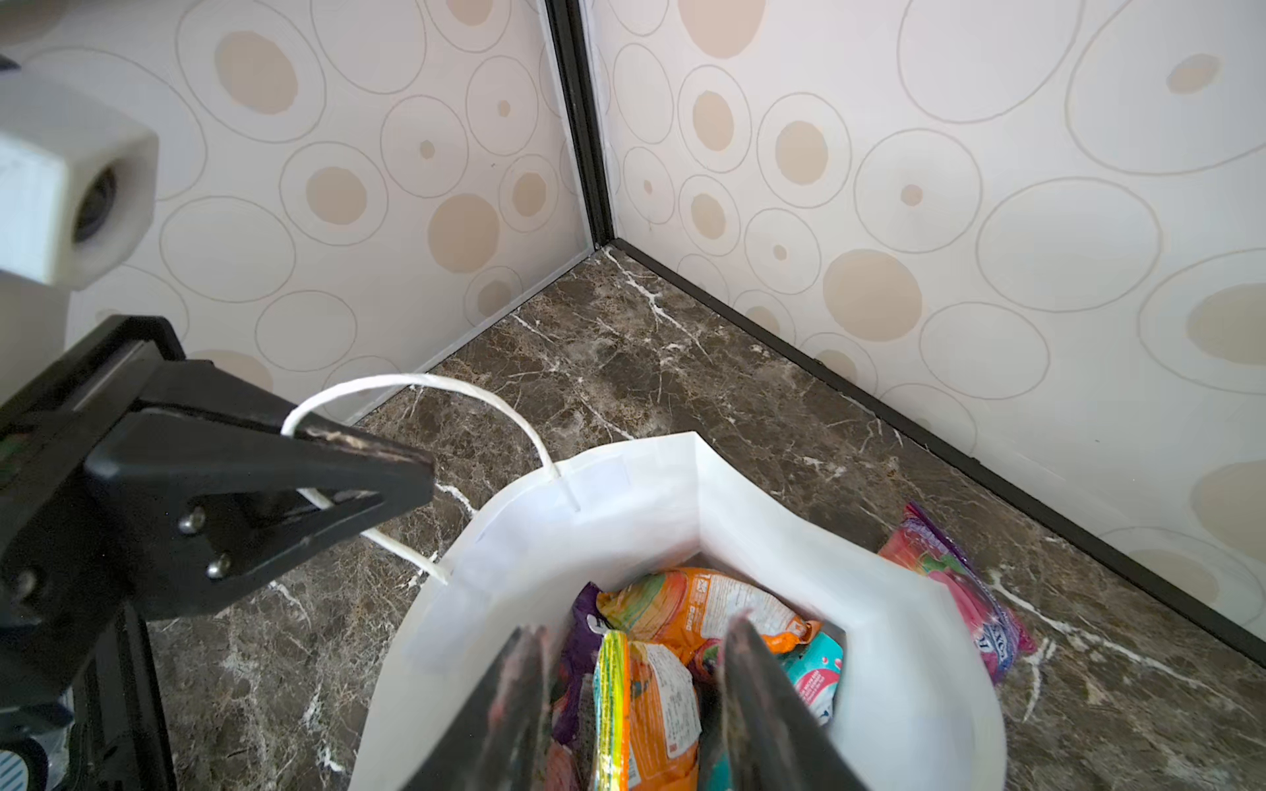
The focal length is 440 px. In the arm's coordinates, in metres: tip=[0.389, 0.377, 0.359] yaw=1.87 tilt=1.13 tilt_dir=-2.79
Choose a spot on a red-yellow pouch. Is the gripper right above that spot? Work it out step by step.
Red-yellow pouch: pixel (646, 705)
Spot straight below the gripper: (664, 711)
Gap right in the picture ~ -0.008 m
Gap up in the picture ~ 0.001 m
Picture right, in the arm's axes = (cos(yaw), sin(yaw)) = (cos(1.87), sin(1.87)) = (-0.295, 0.956)
Picture up, in the arm's axes = (-sin(yaw), cos(yaw)) = (-0.956, -0.295)
Move = gap right * picture right + gap up * picture up = -0.008 * (-0.295, 0.956) + 0.001 * (-0.956, -0.295) = (0.001, -0.008) m
New position = tip + move = (0.389, 0.377) + (0.001, -0.008) = (0.390, 0.369) m
Length of the move = sqrt(0.001**2 + (-0.008)**2) = 0.008 m
Lined up (within 0.02 m)? 0.008 < 0.02, so yes
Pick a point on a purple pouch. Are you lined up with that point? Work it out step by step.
Purple pouch: pixel (579, 650)
Spot straight below the gripper: (664, 711)
Gap right in the picture ~ -0.054 m
Gap up in the picture ~ 0.033 m
Picture right, in the arm's axes = (cos(yaw), sin(yaw)) = (cos(1.87), sin(1.87)) = (-0.295, 0.956)
Picture up, in the arm's axes = (-sin(yaw), cos(yaw)) = (-0.956, -0.295)
Move = gap right * picture right + gap up * picture up = -0.054 * (-0.295, 0.956) + 0.033 * (-0.956, -0.295) = (-0.016, -0.061) m
New position = tip + move = (0.389, 0.377) + (-0.016, -0.061) = (0.373, 0.316) m
Length of the move = sqrt((-0.016)**2 + (-0.061)**2) = 0.063 m
Lined up (within 0.02 m)? 0.063 >= 0.02, so no
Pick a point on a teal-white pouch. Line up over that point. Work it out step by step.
Teal-white pouch: pixel (815, 675)
Spot straight below the gripper: (664, 711)
Gap right in the picture ~ 0.087 m
Gap up in the picture ~ 0.019 m
Picture right, in the arm's axes = (cos(yaw), sin(yaw)) = (cos(1.87), sin(1.87)) = (-0.295, 0.956)
Picture up, in the arm's axes = (-sin(yaw), cos(yaw)) = (-0.956, -0.295)
Move = gap right * picture right + gap up * picture up = 0.087 * (-0.295, 0.956) + 0.019 * (-0.956, -0.295) = (-0.044, 0.078) m
New position = tip + move = (0.389, 0.377) + (-0.044, 0.078) = (0.345, 0.455) m
Length of the move = sqrt((-0.044)**2 + 0.078**2) = 0.090 m
Lined up to begin with (within 0.02 m)? 0.090 >= 0.02, so no
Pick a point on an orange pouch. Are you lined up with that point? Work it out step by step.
Orange pouch: pixel (691, 604)
Spot straight below the gripper: (664, 711)
Gap right in the picture ~ 0.018 m
Gap up in the picture ~ 0.066 m
Picture right, in the arm's axes = (cos(yaw), sin(yaw)) = (cos(1.87), sin(1.87)) = (-0.295, 0.956)
Picture up, in the arm's axes = (-sin(yaw), cos(yaw)) = (-0.956, -0.295)
Move = gap right * picture right + gap up * picture up = 0.018 * (-0.295, 0.956) + 0.066 * (-0.956, -0.295) = (-0.068, -0.002) m
New position = tip + move = (0.389, 0.377) + (-0.068, -0.002) = (0.321, 0.375) m
Length of the move = sqrt((-0.068)**2 + (-0.002)**2) = 0.068 m
Lined up (within 0.02 m)? 0.068 >= 0.02, so no
